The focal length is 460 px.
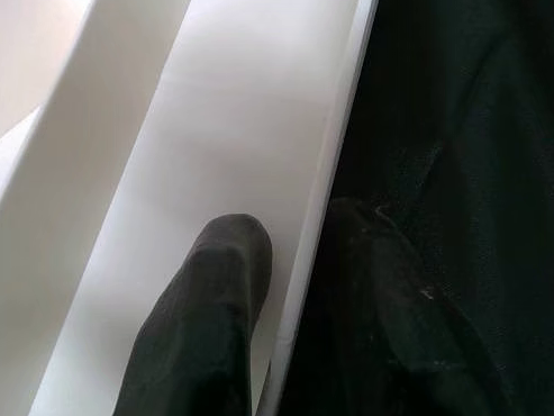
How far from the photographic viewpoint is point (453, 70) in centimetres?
12.1

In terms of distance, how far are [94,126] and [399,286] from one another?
0.091 meters

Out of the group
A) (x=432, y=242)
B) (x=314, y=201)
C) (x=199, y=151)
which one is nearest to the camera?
(x=314, y=201)

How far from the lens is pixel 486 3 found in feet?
0.411

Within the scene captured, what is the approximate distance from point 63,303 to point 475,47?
0.417 ft

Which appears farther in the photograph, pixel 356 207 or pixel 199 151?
pixel 199 151

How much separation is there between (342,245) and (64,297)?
0.255 ft

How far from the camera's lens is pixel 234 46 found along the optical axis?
14.6 centimetres

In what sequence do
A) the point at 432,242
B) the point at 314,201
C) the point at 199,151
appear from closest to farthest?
1. the point at 314,201
2. the point at 432,242
3. the point at 199,151

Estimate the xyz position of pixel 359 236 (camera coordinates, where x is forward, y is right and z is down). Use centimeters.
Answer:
(7.8, 1.4, 0.5)

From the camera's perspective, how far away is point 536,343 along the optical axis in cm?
9.5

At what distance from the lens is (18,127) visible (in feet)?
0.482

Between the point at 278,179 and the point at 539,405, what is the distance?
0.244 feet

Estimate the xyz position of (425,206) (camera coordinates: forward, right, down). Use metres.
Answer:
(0.109, 0.034, 0.000)

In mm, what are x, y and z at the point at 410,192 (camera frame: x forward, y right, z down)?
(111, 32, -4)

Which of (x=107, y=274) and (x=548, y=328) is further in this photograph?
(x=107, y=274)

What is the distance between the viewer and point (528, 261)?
0.329 feet

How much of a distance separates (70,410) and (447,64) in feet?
0.425

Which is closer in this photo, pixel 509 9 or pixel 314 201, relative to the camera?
pixel 314 201

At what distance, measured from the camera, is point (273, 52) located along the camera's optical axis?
143 mm

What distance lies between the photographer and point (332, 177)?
9.4 cm

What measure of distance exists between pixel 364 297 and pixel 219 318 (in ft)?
0.071

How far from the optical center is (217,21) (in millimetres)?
150
